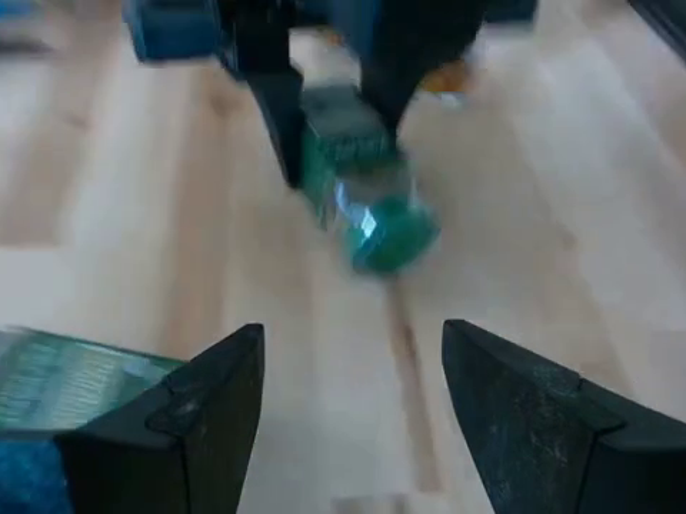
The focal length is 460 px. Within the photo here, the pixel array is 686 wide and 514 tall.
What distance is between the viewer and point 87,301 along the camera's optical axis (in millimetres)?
214

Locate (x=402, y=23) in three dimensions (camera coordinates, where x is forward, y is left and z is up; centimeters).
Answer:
(15.1, -1.9, 7.5)

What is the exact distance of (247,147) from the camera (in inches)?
10.95

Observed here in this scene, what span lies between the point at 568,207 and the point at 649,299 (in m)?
0.062

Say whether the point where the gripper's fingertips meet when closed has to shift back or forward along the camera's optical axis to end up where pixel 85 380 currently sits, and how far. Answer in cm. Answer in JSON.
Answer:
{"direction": "forward", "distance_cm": 4.1}

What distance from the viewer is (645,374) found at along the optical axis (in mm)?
212

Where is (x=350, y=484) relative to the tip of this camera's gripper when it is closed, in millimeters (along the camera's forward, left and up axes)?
(69, -1, -68)

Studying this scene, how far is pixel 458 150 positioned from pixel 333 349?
0.493 feet

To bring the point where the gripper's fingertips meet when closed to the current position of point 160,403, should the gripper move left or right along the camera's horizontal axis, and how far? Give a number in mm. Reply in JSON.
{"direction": "left", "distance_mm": 27}

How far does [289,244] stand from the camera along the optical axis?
0.788ft

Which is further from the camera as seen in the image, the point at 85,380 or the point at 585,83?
the point at 585,83

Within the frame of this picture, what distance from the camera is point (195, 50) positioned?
178mm

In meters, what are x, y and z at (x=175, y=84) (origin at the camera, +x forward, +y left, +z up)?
(0.310, 0.115, 0.118)

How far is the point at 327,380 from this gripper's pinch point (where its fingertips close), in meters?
0.097

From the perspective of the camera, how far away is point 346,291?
227mm

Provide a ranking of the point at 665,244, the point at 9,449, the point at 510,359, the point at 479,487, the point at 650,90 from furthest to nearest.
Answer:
the point at 650,90 > the point at 665,244 > the point at 479,487 > the point at 510,359 > the point at 9,449

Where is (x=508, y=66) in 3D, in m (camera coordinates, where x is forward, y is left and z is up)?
(0.337, -0.116, 0.135)

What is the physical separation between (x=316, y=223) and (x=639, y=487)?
0.206 metres

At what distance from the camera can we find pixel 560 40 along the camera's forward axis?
1.175 ft

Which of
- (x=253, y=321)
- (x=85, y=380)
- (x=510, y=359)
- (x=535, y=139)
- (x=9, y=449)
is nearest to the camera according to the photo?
(x=9, y=449)

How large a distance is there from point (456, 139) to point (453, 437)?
7.06 inches

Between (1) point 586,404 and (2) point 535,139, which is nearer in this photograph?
(1) point 586,404

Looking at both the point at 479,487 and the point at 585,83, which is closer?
the point at 479,487

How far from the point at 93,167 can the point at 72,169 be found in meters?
0.013

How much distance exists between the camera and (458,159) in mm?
282

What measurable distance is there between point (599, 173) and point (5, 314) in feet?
1.076

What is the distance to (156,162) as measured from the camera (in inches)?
10.56
